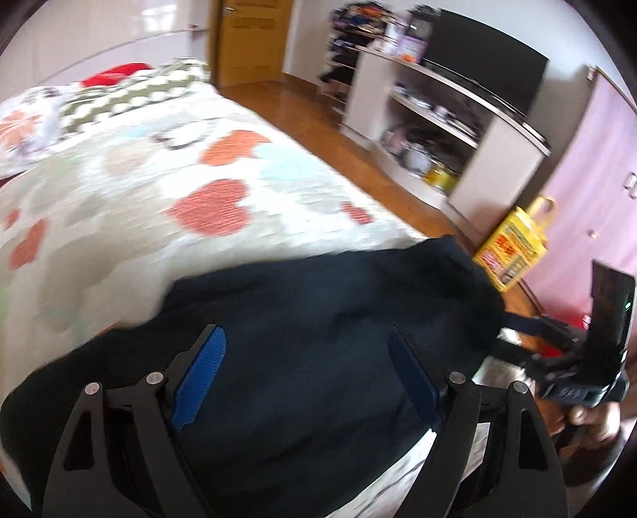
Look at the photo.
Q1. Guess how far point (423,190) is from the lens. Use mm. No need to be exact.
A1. Estimated at 1228 mm.

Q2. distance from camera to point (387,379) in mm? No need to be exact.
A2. It's 163 mm away.

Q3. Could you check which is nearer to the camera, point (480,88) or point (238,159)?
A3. Pretty sure it's point (238,159).

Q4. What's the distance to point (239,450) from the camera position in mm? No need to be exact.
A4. Maybe 113 mm.

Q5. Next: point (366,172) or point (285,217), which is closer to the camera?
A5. Point (285,217) is in front.

